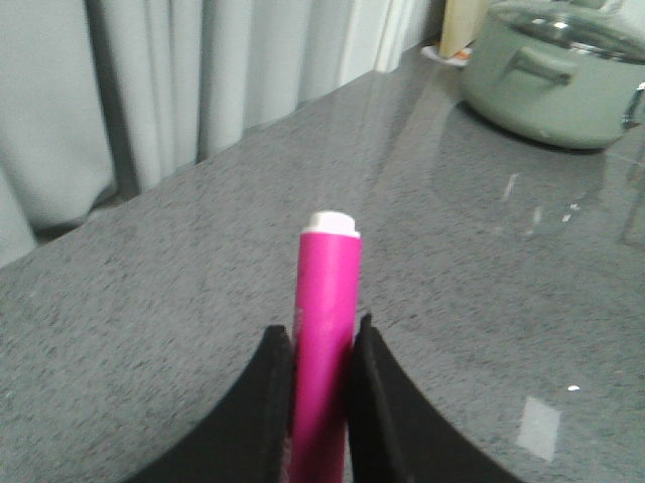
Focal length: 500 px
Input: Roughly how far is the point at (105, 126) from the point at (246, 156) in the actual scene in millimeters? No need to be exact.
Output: I get 148 millimetres.
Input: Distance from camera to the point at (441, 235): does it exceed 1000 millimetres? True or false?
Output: false
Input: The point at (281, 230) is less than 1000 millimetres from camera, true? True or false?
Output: true
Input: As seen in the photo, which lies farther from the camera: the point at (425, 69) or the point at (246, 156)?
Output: The point at (425, 69) is further.
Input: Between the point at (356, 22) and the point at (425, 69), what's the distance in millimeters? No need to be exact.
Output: That's roughly 235 millimetres.
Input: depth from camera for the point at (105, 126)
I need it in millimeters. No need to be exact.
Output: Around 428 millimetres.
